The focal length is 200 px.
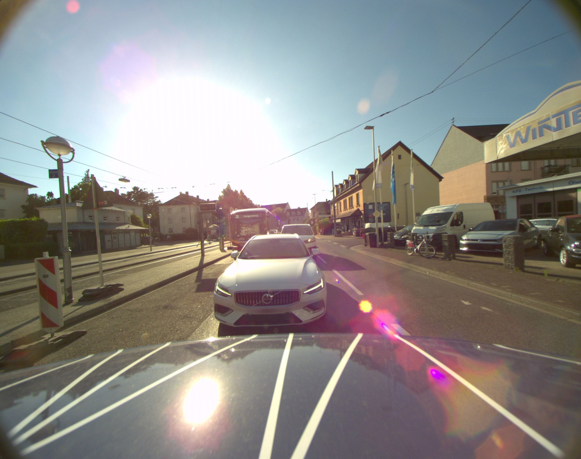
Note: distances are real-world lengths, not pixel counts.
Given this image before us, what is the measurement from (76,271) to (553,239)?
2086 centimetres

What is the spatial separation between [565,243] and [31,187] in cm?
5551

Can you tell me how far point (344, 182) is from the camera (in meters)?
37.7

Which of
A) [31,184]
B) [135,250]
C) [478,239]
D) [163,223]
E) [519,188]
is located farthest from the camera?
[163,223]

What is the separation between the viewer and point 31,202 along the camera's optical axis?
30.3 metres

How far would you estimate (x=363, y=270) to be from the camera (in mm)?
8027

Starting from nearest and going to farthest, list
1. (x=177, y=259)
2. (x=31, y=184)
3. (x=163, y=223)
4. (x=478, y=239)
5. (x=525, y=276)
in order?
(x=525, y=276), (x=478, y=239), (x=177, y=259), (x=31, y=184), (x=163, y=223)

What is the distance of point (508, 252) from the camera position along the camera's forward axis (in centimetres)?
594

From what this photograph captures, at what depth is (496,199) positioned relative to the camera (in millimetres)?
29175

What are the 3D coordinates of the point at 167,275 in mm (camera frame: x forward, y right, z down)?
(7956, -4860, 1696)

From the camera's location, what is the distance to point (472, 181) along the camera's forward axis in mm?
31343

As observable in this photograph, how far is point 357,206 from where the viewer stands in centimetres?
3128

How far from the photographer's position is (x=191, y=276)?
27.0 ft

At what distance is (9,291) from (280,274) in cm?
985

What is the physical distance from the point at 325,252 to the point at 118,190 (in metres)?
73.0

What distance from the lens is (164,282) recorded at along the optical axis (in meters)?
6.66

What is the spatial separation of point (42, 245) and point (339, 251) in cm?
2674

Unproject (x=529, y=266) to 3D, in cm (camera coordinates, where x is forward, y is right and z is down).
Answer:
(687, 802, 116)

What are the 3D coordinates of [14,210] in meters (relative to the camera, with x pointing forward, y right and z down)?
(30.11, -40.89, -3.19)

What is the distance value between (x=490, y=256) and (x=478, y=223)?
119 inches

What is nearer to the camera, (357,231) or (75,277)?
(75,277)

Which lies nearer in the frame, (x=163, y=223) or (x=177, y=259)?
(x=177, y=259)
